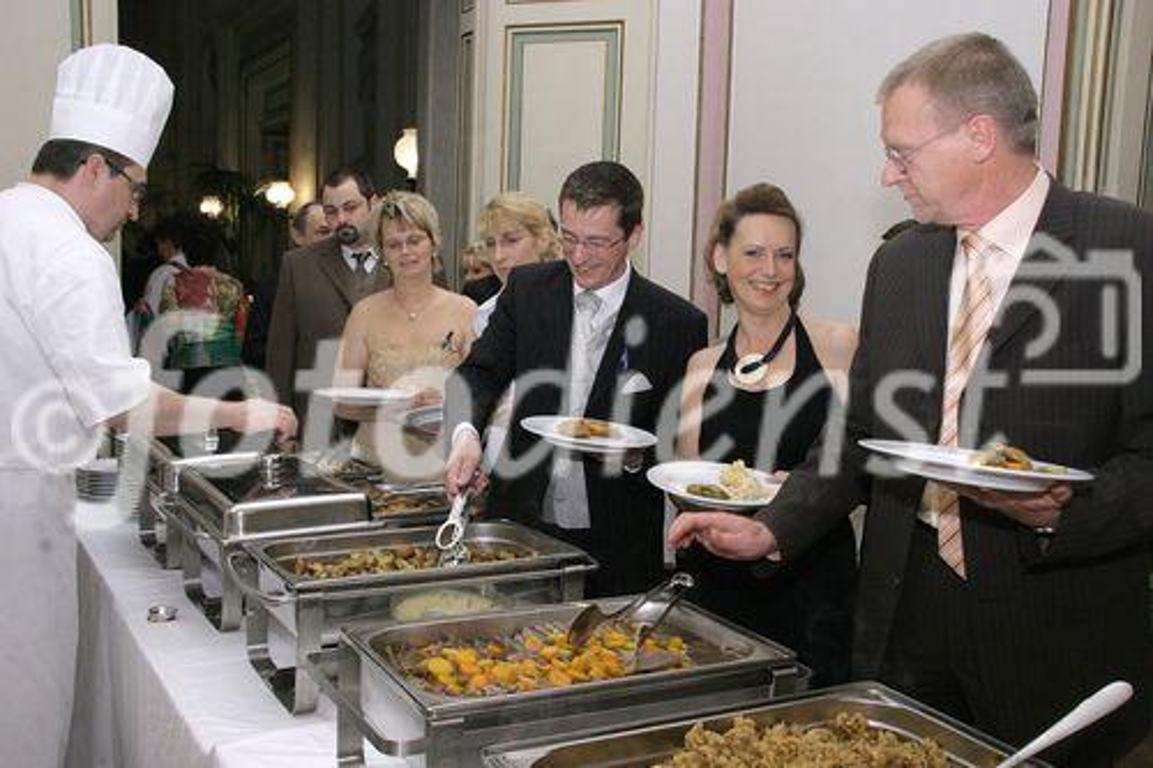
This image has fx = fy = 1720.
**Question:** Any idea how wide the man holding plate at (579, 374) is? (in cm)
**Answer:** 44.4

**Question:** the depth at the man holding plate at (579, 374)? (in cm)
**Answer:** 349.2

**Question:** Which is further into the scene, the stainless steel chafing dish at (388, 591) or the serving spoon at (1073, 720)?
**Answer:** stainless steel chafing dish

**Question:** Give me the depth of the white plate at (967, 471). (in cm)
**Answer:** 224.9

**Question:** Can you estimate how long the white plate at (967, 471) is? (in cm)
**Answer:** 30.9

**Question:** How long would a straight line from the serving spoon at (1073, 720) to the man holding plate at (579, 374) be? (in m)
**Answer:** 1.656

